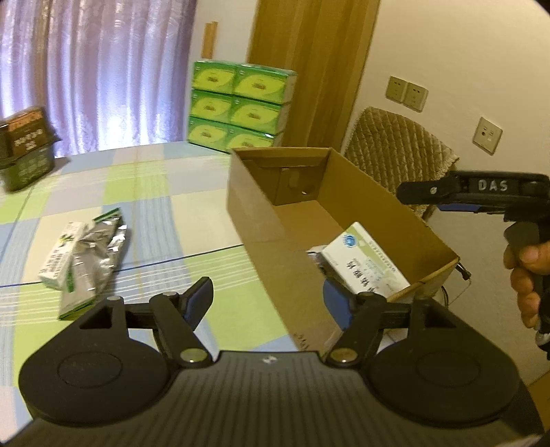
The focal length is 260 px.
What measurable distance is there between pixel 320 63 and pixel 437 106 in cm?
42.9

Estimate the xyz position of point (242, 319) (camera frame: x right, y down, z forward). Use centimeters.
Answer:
(-3.5, 12.9, 31.4)

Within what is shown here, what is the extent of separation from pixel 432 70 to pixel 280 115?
1.876ft

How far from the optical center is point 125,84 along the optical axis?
1.142 meters

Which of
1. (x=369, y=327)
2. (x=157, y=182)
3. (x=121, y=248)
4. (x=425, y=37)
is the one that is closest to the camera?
(x=369, y=327)

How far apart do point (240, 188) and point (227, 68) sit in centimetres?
37.9

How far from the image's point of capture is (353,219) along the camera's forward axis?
47.3 cm

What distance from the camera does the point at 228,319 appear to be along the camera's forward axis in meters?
0.311

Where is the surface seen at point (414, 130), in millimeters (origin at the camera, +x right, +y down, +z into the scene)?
(475, -292, 709)

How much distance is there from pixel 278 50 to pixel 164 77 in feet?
2.934

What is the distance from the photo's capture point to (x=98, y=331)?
0.060 m

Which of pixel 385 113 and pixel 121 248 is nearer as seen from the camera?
pixel 121 248

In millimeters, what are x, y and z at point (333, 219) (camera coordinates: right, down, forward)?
(134, -1, 527)

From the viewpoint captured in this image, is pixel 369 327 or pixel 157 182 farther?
pixel 157 182

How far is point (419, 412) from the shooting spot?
0.116ft

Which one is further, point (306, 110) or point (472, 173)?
point (306, 110)

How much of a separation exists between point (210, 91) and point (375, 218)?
0.516 m

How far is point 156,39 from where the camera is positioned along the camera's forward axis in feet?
3.474

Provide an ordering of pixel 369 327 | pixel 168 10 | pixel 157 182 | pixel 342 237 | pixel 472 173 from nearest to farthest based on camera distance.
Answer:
pixel 369 327, pixel 472 173, pixel 342 237, pixel 157 182, pixel 168 10

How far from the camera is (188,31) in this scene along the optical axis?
43.60 inches

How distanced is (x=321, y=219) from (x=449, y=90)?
63.0 centimetres

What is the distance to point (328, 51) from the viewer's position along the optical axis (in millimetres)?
747

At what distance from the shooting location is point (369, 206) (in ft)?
1.407
